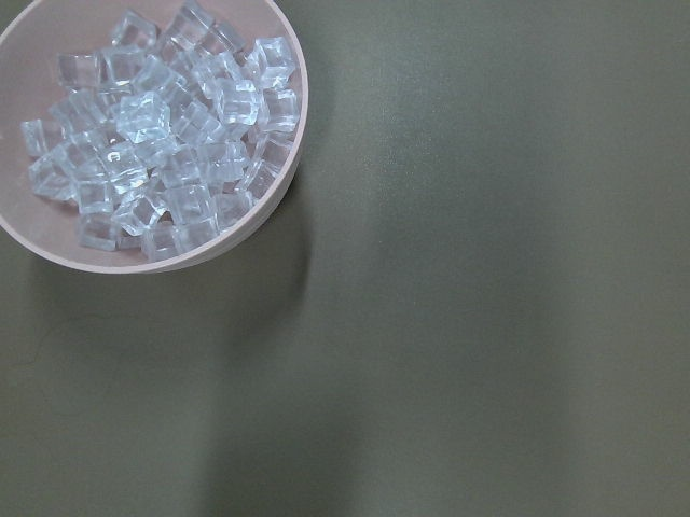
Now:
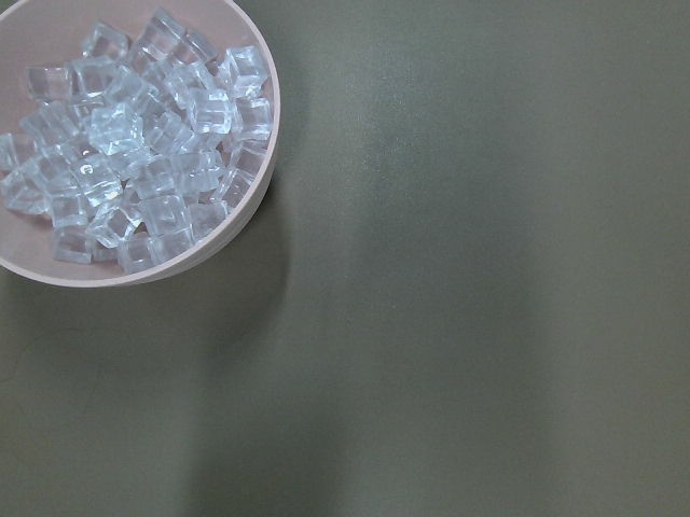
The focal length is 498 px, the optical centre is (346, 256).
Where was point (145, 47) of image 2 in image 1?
[173, 37]
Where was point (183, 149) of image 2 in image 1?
[210, 139]
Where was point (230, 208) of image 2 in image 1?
[254, 199]
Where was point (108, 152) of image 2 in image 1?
[135, 140]
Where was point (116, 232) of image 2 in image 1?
[142, 220]
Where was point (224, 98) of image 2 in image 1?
[251, 89]
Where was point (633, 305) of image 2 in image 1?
[658, 308]
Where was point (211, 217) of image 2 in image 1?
[236, 207]
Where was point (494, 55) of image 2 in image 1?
[523, 51]
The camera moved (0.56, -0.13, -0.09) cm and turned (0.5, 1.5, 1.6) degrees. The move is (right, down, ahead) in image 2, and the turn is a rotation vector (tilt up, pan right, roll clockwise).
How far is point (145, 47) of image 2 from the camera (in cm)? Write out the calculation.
Match in image 1: (173, 37)
Lens distortion: small
Corrected for the turn = (173, 37) rotated by (-0.5, -1.5, -1.6) degrees = (153, 45)
Parallax in x = 153 - 145 = 8 px, too small to triangulate
Estimated depth ≈ 33.9 cm
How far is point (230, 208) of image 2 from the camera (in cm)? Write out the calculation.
Match in image 1: (254, 199)
Lens distortion: small
Corrected for the turn = (254, 199) rotated by (-0.5, -1.5, -1.6) degrees = (239, 206)
Parallax in x = 239 - 230 = 9 px, too small to triangulate
Estimated depth ≈ 30.7 cm
